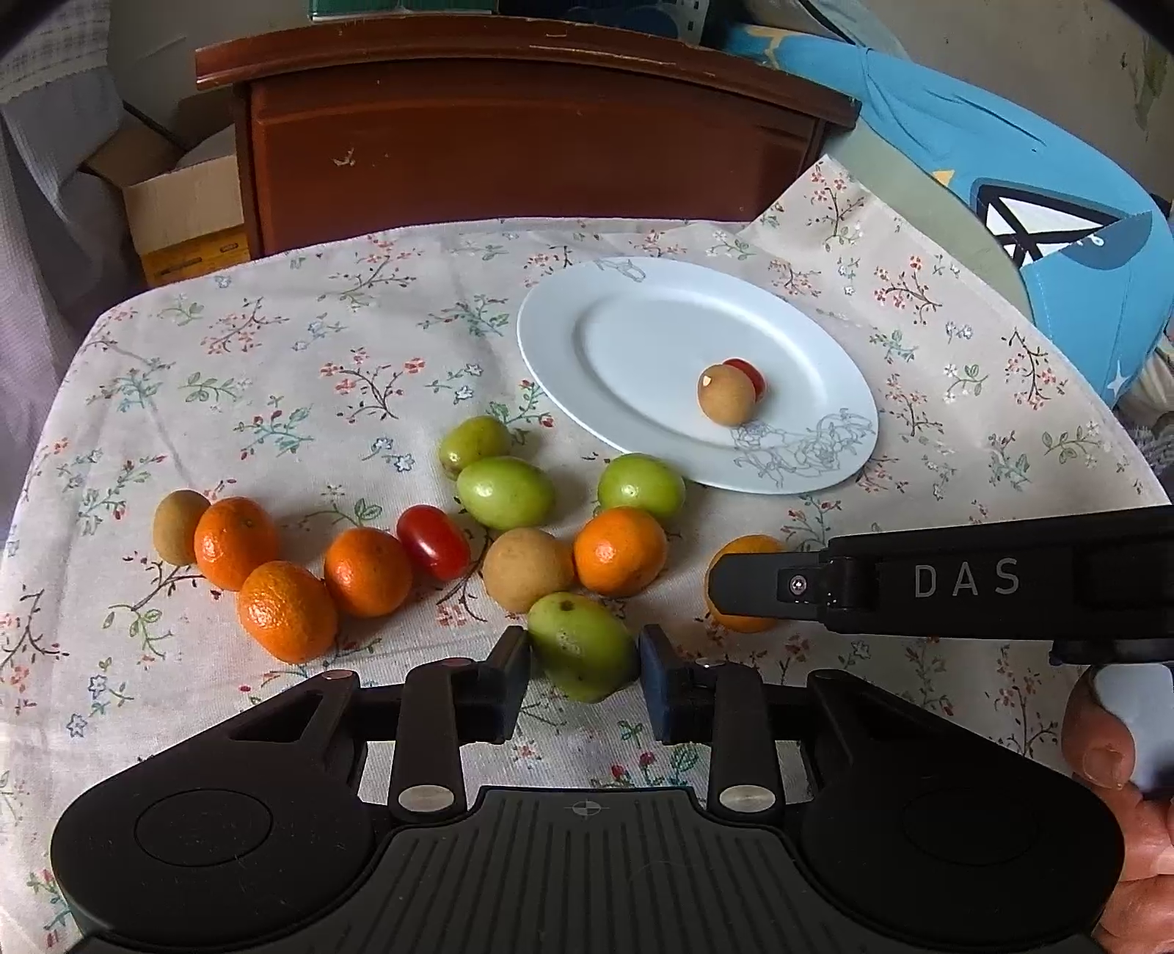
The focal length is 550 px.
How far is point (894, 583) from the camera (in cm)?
8.8
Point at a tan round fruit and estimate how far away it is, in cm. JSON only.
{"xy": [726, 395], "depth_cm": 24.3}
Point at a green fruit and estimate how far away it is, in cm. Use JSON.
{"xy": [582, 645], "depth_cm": 14.1}
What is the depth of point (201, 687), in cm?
14.1
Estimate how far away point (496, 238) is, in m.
0.338
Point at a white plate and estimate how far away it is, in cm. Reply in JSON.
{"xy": [624, 346], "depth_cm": 28.7}
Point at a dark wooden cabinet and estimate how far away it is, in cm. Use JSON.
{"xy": [514, 147], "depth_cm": 31.3}
